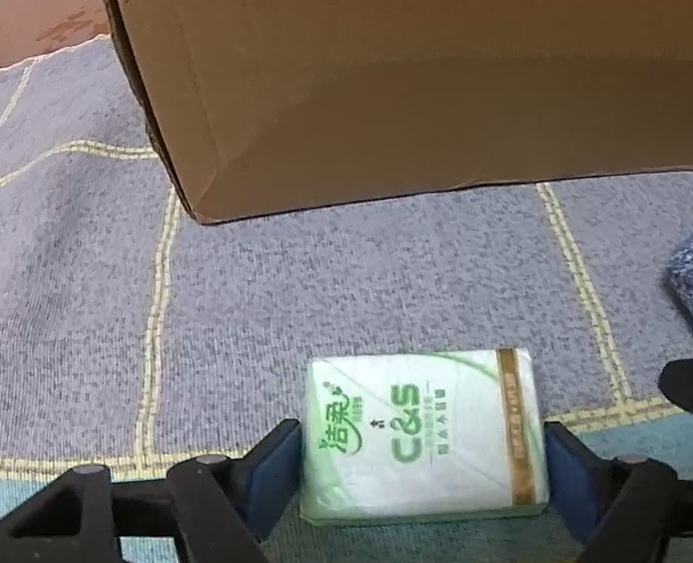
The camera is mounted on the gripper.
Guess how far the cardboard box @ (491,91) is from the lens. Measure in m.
The cardboard box @ (491,91) lies at roughly 0.175 m from the camera.
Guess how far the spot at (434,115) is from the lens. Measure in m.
The spot at (434,115) lies at roughly 0.183 m from the camera.
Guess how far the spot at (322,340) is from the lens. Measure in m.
The spot at (322,340) lies at roughly 0.185 m from the camera.
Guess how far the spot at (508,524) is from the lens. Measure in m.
The spot at (508,524) lies at roughly 0.141 m from the camera.
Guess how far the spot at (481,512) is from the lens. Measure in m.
The spot at (481,512) lies at roughly 0.127 m from the camera.
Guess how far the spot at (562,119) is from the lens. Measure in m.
The spot at (562,119) lies at roughly 0.188 m from the camera.
